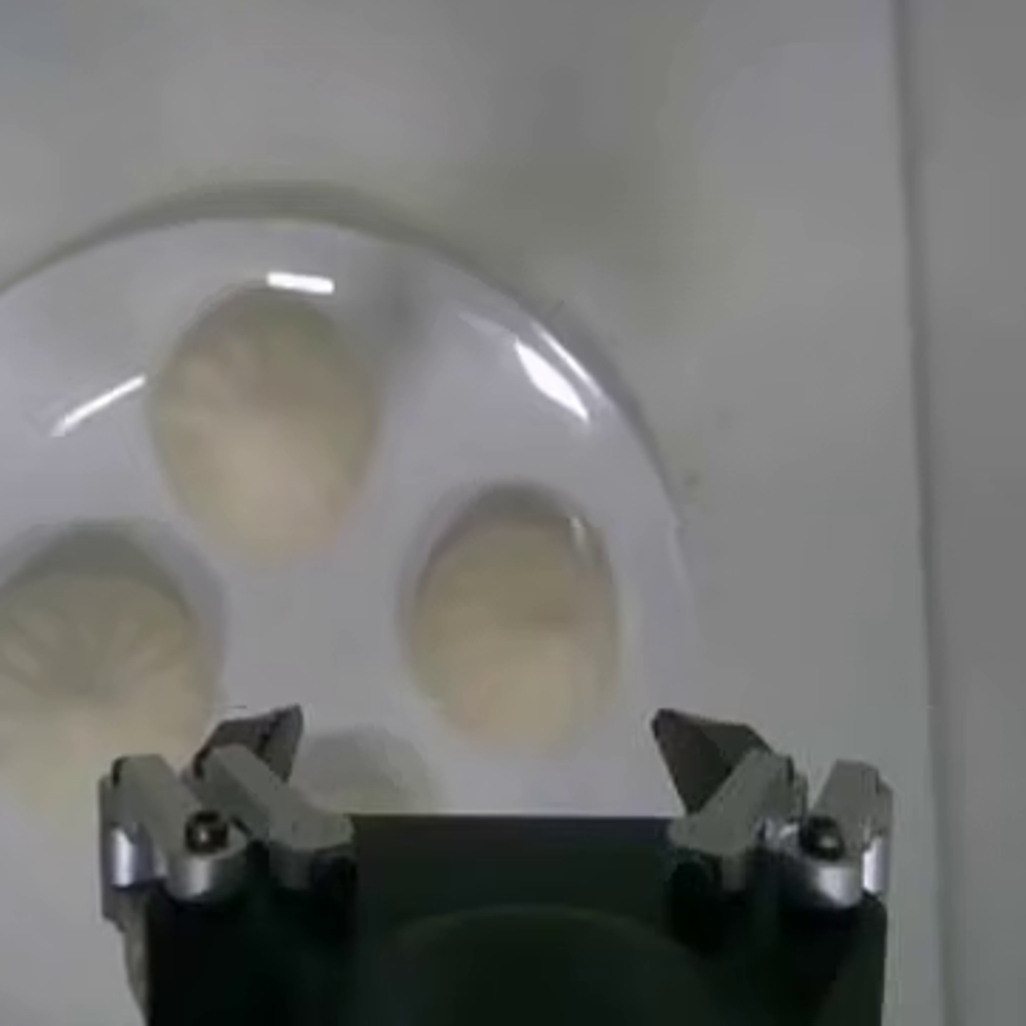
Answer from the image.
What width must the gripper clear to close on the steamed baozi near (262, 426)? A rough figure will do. I'd put it at 9 cm.
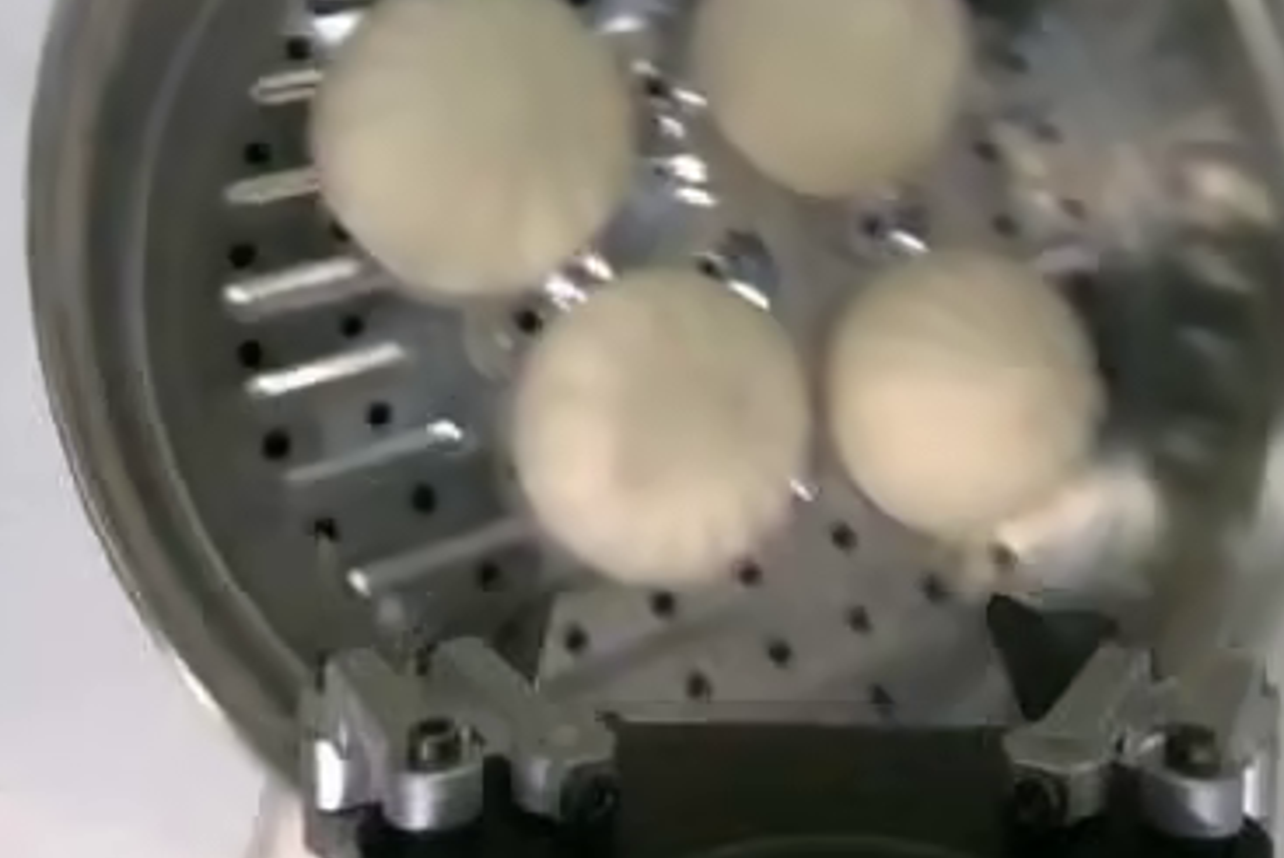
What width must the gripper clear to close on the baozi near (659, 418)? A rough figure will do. I'd put it at 7 cm.
